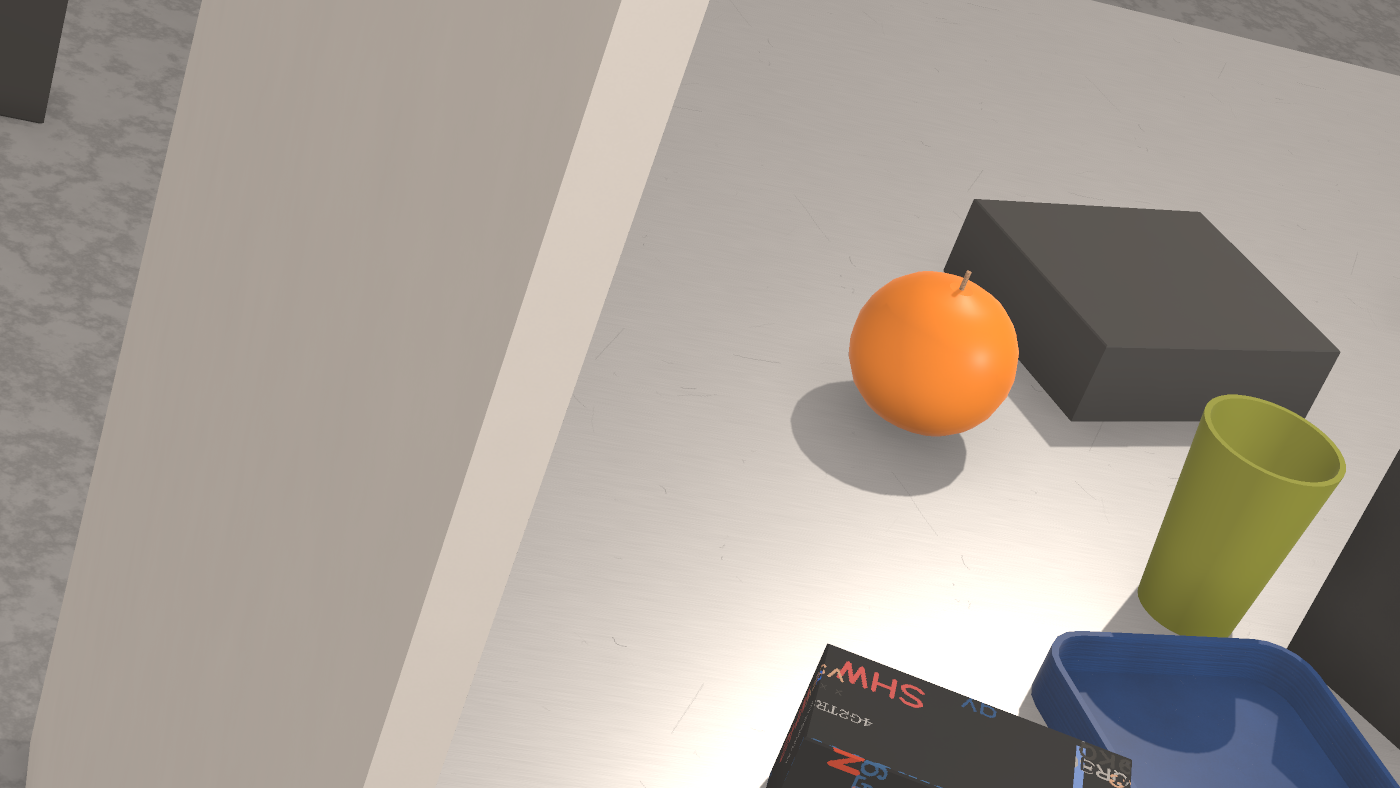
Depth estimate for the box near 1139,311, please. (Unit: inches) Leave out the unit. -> 52
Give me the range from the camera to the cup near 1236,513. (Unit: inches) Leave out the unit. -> 44
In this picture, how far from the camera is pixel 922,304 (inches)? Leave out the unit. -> 47
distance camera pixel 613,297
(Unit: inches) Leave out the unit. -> 50
